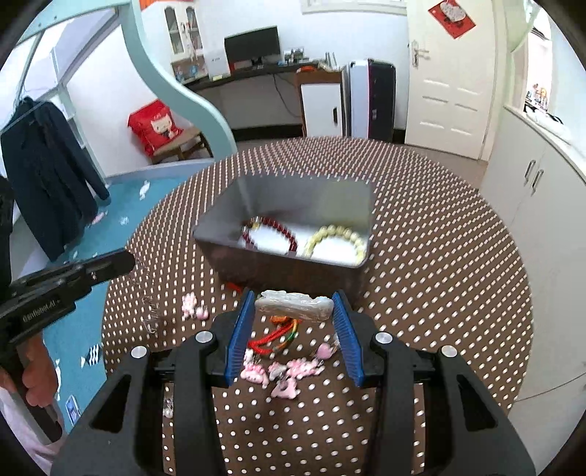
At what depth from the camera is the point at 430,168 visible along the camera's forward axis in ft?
1.040

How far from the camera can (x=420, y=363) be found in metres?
0.062

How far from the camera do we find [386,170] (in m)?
0.324

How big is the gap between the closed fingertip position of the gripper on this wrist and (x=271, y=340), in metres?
0.071

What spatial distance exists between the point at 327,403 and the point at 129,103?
6.744ft

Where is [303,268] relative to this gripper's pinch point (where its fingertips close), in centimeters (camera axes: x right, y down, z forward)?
(0.6, -1.6, 2.9)

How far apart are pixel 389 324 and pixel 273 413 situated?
0.399ft

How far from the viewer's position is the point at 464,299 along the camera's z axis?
0.555 ft

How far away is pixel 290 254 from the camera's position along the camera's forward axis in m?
0.154

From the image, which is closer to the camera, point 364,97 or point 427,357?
point 427,357

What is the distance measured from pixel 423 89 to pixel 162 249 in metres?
2.140

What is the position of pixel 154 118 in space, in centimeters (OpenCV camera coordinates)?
(-109.9, -95.6, 136.2)

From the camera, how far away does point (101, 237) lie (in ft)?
2.612

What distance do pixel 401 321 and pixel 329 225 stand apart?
0.421ft

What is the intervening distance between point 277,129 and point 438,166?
2142 mm

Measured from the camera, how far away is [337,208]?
228 millimetres

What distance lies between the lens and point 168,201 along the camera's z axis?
0.355 m

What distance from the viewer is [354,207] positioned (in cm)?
21.8

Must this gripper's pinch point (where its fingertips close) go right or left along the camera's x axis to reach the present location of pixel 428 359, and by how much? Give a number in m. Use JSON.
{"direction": "right", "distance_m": 0.049}

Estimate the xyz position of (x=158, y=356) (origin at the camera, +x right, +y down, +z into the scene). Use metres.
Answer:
(-0.052, 0.046, 0.067)

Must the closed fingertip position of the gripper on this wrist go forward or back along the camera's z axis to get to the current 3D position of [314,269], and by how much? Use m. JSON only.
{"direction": "forward", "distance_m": 0.026}

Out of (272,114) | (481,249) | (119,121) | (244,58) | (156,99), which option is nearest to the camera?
(481,249)

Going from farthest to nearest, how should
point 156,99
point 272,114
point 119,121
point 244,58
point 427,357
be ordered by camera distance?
point 272,114 > point 244,58 > point 156,99 > point 119,121 > point 427,357

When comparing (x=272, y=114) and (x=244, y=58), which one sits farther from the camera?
(x=272, y=114)

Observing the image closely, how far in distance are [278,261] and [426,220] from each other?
198mm

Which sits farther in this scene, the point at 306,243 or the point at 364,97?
the point at 364,97

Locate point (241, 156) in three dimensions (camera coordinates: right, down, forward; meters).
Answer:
(-0.101, -0.162, 0.420)
